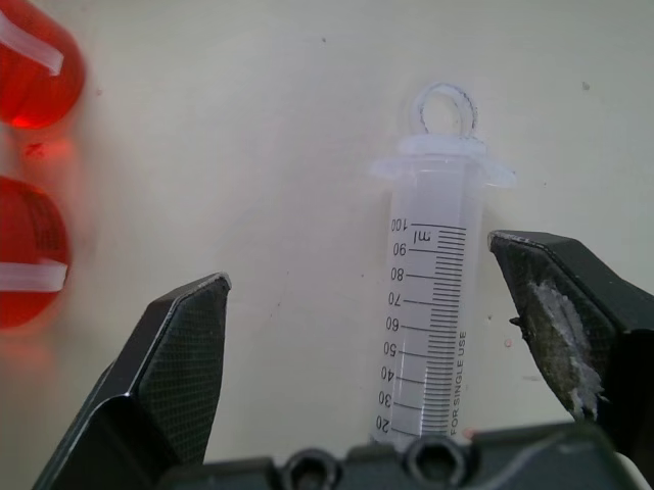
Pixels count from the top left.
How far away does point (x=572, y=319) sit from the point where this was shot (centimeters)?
6.9 centimeters
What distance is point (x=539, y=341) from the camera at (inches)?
3.2 inches
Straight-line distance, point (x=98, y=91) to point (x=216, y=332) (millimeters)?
157 millimeters
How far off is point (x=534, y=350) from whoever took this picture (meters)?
0.083 meters
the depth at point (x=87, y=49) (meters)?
0.191 meters
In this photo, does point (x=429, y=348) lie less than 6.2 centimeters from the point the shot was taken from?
no
